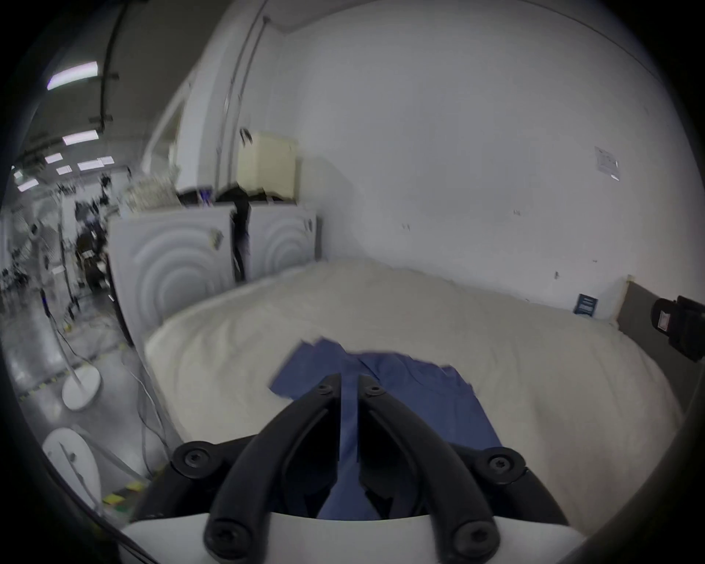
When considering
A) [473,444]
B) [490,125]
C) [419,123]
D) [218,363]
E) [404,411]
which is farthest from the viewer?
[419,123]

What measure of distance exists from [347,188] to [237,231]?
78.2 centimetres

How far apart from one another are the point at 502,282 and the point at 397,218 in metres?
0.747

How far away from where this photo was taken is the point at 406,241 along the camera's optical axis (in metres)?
1.245

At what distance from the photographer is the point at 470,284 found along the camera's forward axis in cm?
111.0

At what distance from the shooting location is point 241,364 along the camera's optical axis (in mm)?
387

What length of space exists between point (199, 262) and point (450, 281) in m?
1.234

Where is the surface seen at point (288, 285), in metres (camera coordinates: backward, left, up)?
(-0.810, 0.258, -0.007)

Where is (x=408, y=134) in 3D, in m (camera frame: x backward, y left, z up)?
(-1.041, -0.342, 0.909)

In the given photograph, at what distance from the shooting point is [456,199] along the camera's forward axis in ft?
3.384

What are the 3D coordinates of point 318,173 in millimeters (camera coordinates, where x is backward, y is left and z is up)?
(-1422, 256, 827)

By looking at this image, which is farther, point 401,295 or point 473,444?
point 401,295

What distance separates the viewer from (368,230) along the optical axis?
1.353 meters

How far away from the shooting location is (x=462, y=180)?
98.1 cm

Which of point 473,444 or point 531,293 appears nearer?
point 473,444

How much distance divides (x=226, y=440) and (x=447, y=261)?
1250 mm

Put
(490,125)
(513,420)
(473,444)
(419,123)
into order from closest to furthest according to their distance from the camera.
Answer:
(473,444) < (513,420) < (490,125) < (419,123)

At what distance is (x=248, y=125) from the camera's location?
4.666 ft

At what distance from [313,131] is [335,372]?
5.549ft

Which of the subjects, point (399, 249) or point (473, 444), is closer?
point (473, 444)

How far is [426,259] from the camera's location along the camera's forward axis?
3.975ft

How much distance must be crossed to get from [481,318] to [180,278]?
46.30 inches

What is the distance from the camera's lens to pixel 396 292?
2.747ft
